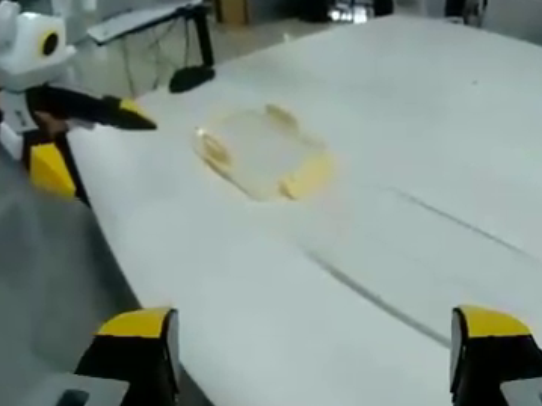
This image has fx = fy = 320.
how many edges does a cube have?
A cube has 12 edges.
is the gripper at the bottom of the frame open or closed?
It's open, with the two fingers wide apart.
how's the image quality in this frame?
Blurry and low-res
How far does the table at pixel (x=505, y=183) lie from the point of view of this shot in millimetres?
Around 275 mm.
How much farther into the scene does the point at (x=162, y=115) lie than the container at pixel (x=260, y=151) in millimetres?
Around 125 mm.
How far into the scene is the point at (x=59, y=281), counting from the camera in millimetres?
Around 255 mm.
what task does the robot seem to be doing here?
Probably handling the clear item on the table
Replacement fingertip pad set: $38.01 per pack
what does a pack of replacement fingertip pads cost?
A pack costs $38.01.
